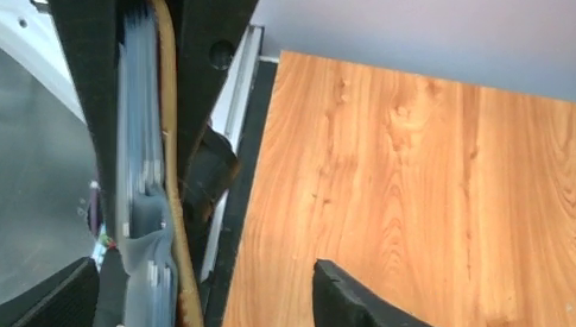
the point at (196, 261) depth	0.530 m
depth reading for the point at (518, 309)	0.556 m
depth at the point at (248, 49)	0.706 m
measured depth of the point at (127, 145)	0.136 m
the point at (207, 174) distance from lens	0.438 m
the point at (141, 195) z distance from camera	0.130 m
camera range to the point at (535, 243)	0.601 m
